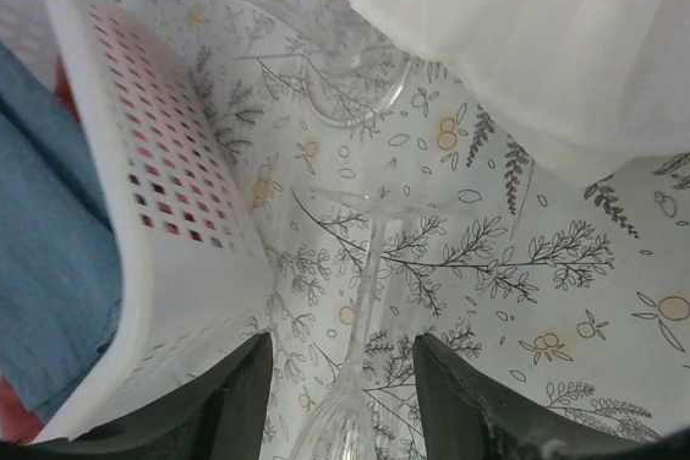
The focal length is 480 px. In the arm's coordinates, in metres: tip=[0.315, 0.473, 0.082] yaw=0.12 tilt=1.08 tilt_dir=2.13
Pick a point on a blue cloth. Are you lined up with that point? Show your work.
Blue cloth: pixel (36, 266)
Spot straight below the gripper: (448, 334)
Gap right in the image ≈ -0.227 m
Gap up in the image ≈ 0.037 m
Image right, in the arm's axes = (cos(yaw), sin(yaw)) = (cos(0.12), sin(0.12)) = (0.993, 0.120)
Image up, in the arm's axes = (-sin(yaw), cos(yaw)) = (-0.120, 0.993)
Move = gap right * image right + gap up * image up = -0.227 * (0.993, 0.120) + 0.037 * (-0.120, 0.993) = (-0.230, 0.010) m
Goal = tip + move = (0.315, 0.473) + (-0.230, 0.010) = (0.085, 0.483) m
Length of the move = sqrt((-0.230)^2 + 0.010^2) = 0.230 m
Lined up (within 0.02 m)? 0.230 >= 0.02, so no
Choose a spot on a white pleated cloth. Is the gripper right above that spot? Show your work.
White pleated cloth: pixel (601, 76)
Spot straight below the gripper: (448, 334)
Gap right in the image ≈ 0.067 m
Gap up in the image ≈ 0.080 m
Image right, in the arm's axes = (cos(yaw), sin(yaw)) = (cos(0.12), sin(0.12)) = (0.993, 0.120)
Image up, in the arm's axes = (-sin(yaw), cos(yaw)) = (-0.120, 0.993)
Move = gap right * image right + gap up * image up = 0.067 * (0.993, 0.120) + 0.080 * (-0.120, 0.993) = (0.057, 0.087) m
Goal = tip + move = (0.315, 0.473) + (0.057, 0.087) = (0.372, 0.560) m
Length of the move = sqrt(0.057^2 + 0.087^2) = 0.104 m
Lined up (within 0.02 m)? 0.104 >= 0.02, so no
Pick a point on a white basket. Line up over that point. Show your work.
White basket: pixel (198, 273)
Spot straight below the gripper: (448, 334)
Gap right in the image ≈ -0.079 m
Gap up in the image ≈ 0.027 m
Image right, in the arm's axes = (cos(yaw), sin(yaw)) = (cos(0.12), sin(0.12)) = (0.993, 0.120)
Image up, in the arm's axes = (-sin(yaw), cos(yaw)) = (-0.120, 0.993)
Move = gap right * image right + gap up * image up = -0.079 * (0.993, 0.120) + 0.027 * (-0.120, 0.993) = (-0.082, 0.017) m
Goal = tip + move = (0.315, 0.473) + (-0.082, 0.017) = (0.233, 0.490) m
Length of the move = sqrt((-0.082)^2 + 0.017^2) = 0.084 m
Lined up before moving (within 0.02 m)? 0.084 >= 0.02, so no
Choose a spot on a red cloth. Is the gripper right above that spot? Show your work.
Red cloth: pixel (18, 425)
Spot straight below the gripper: (448, 334)
Gap right in the image ≈ -0.343 m
Gap up in the image ≈ -0.079 m
Image right, in the arm's axes = (cos(yaw), sin(yaw)) = (cos(0.12), sin(0.12)) = (0.993, 0.120)
Image up, in the arm's axes = (-sin(yaw), cos(yaw)) = (-0.120, 0.993)
Move = gap right * image right + gap up * image up = -0.343 * (0.993, 0.120) + (-0.079) * (-0.120, 0.993) = (-0.331, -0.120) m
Goal = tip + move = (0.315, 0.473) + (-0.331, -0.120) = (-0.016, 0.353) m
Length of the move = sqrt((-0.331)^2 + (-0.120)^2) = 0.352 m
Lined up (within 0.02 m)? 0.352 >= 0.02, so no
